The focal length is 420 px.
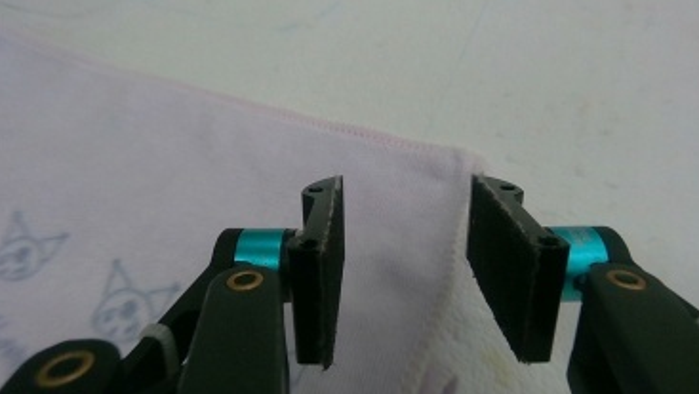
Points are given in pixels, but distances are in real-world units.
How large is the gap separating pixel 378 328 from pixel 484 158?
0.245 feet

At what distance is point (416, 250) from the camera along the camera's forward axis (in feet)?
0.467

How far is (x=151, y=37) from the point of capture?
0.227m

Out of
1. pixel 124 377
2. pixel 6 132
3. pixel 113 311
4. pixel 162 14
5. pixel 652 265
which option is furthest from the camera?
pixel 162 14

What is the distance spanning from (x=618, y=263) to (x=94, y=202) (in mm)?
186

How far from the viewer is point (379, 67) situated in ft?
0.618

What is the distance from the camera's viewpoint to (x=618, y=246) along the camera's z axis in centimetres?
7.5

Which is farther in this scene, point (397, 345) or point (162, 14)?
point (162, 14)

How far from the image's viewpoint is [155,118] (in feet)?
0.640

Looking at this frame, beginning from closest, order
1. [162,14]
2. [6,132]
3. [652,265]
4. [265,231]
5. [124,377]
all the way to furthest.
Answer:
[124,377], [265,231], [652,265], [6,132], [162,14]

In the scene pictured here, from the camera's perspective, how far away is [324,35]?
20.5 centimetres

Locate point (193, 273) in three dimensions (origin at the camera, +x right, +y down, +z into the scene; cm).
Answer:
(-5.6, 2.8, 15.2)

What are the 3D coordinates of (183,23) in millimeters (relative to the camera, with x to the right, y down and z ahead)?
(-90, -95, 228)

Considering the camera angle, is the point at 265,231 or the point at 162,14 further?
the point at 162,14

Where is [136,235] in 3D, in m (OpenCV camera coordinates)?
(-0.083, 0.015, 0.165)

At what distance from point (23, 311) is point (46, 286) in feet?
0.035

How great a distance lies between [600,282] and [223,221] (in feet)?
0.429

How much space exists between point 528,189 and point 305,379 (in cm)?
10.0

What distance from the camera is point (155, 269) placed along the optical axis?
156 mm

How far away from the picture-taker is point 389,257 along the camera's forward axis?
0.143 meters

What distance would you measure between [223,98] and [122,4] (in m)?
0.114

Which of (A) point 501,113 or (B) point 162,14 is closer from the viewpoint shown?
(A) point 501,113

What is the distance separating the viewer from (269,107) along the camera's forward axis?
18.7 centimetres
